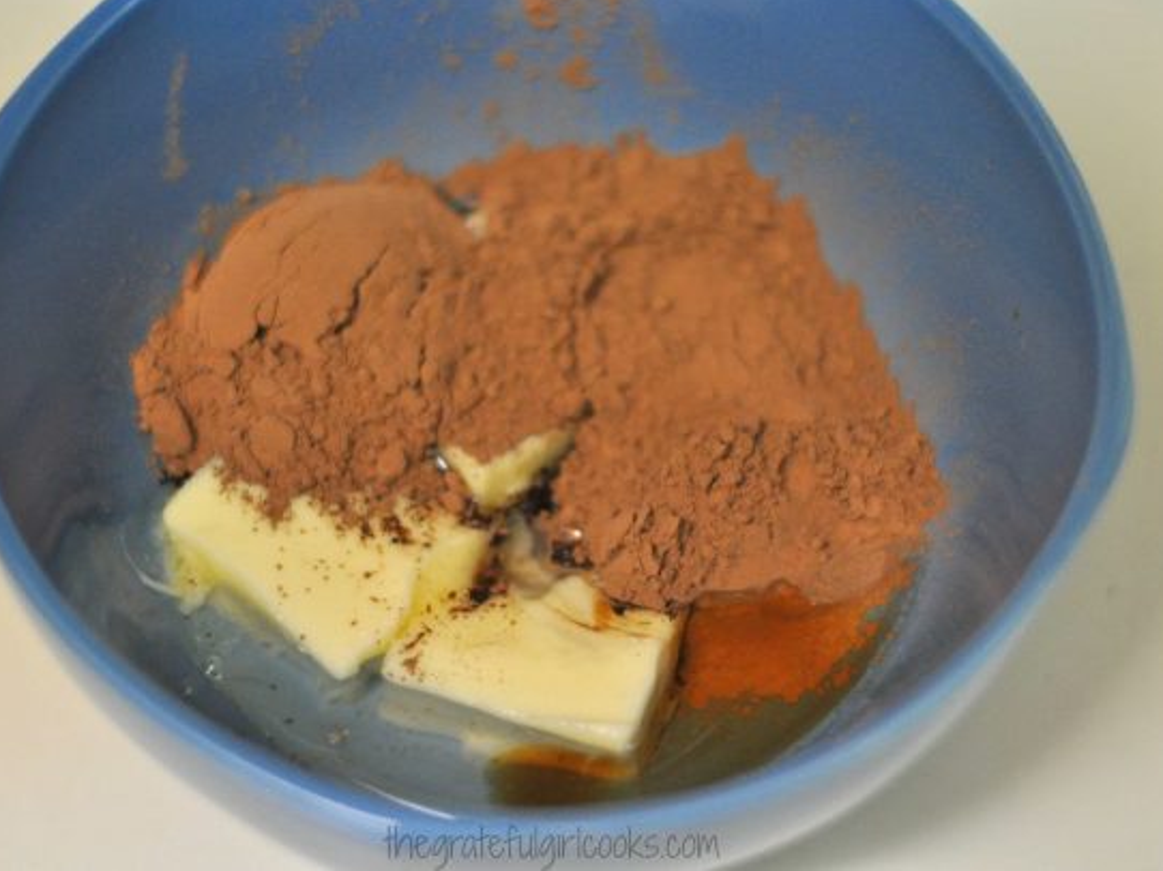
The distance from the camera to point column 599, row 477 comes out to twenty-eight centimetres.
The estimated depth of point column 387, row 498 from the camera is twenty-seven centimetres.
The camera sees the pat of butter at pixel column 310, row 567 at a depth of twenty-seven centimetres.
Taking depth into account, the pat of butter at pixel column 310, row 567 and the mound of cocoa powder at pixel column 552, row 344 are four centimetres apart.
